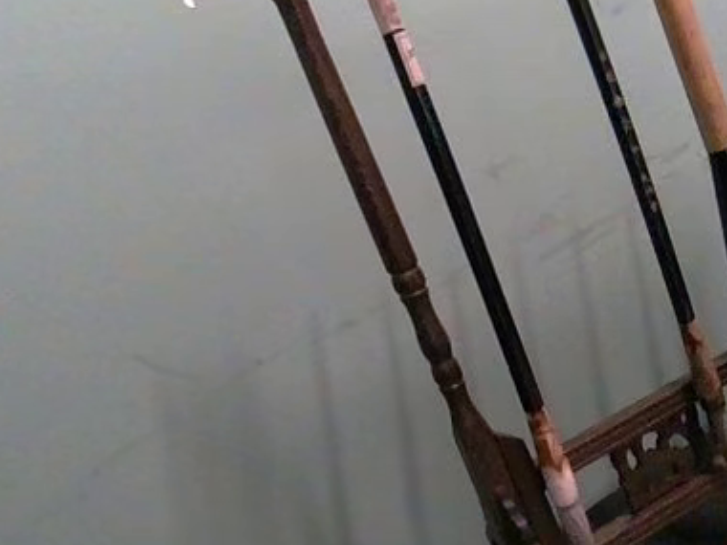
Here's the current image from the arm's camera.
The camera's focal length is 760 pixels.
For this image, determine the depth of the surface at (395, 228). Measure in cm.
23.5 centimetres
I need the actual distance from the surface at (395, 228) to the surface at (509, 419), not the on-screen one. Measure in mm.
177 millimetres
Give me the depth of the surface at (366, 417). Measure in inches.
13.8 inches
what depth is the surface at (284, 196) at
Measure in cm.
34.1 centimetres
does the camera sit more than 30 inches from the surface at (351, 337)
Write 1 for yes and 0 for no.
0
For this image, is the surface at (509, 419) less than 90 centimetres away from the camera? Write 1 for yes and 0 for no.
1
